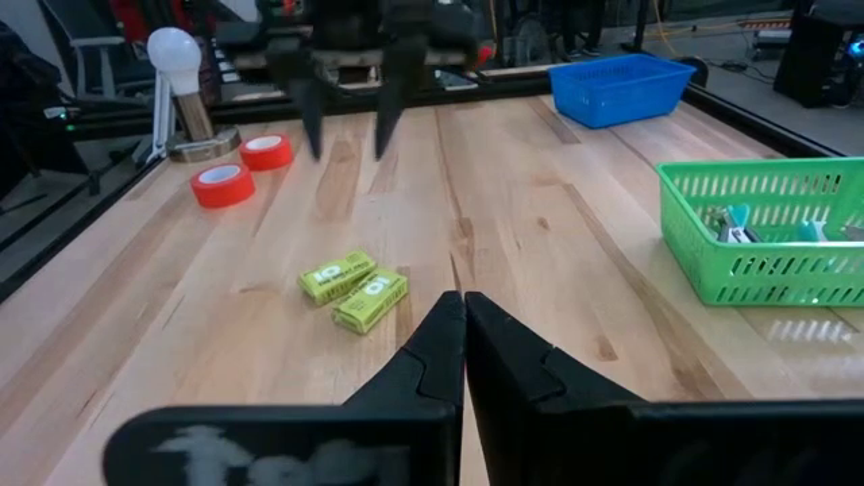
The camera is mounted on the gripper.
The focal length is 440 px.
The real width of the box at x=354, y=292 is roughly 2.6 cm.
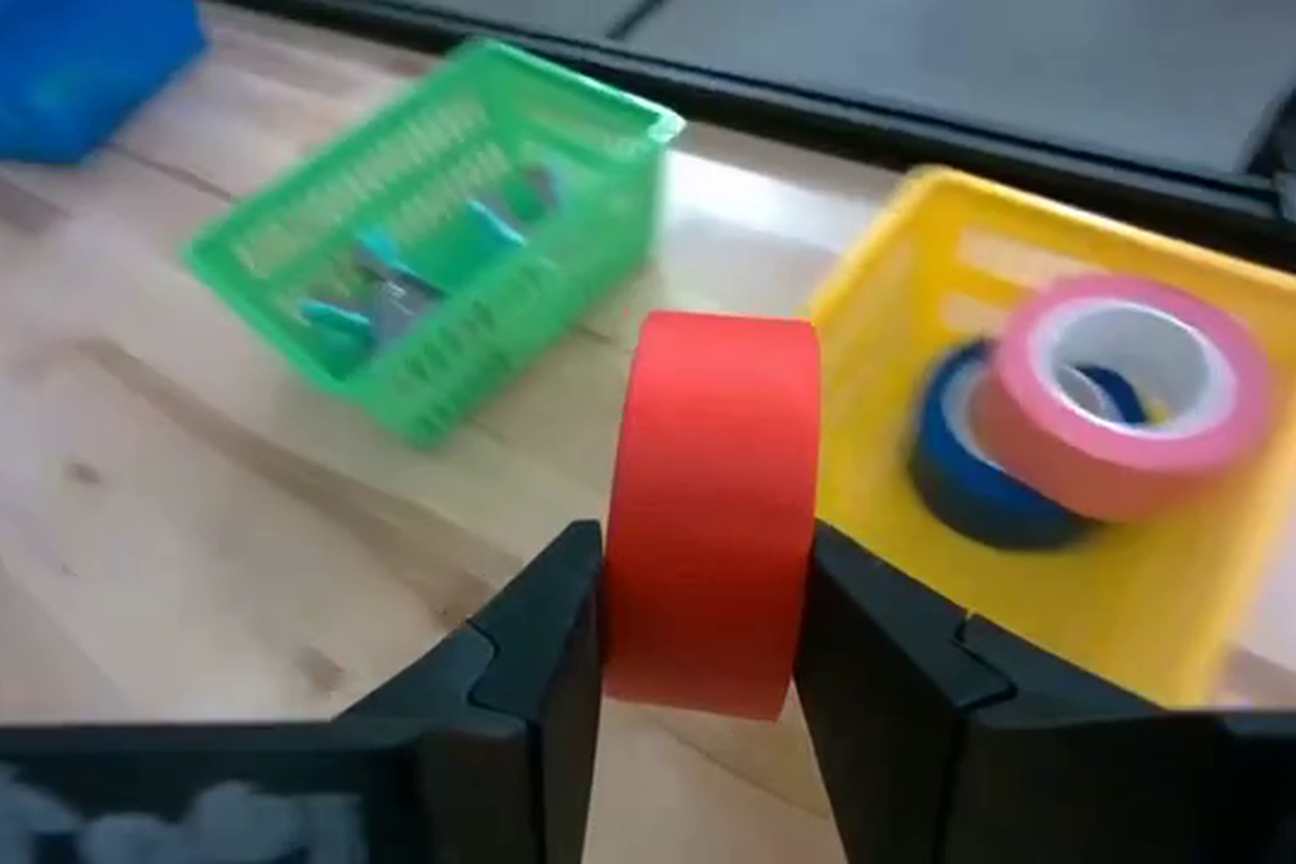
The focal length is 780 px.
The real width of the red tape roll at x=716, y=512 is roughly 2.4 cm.
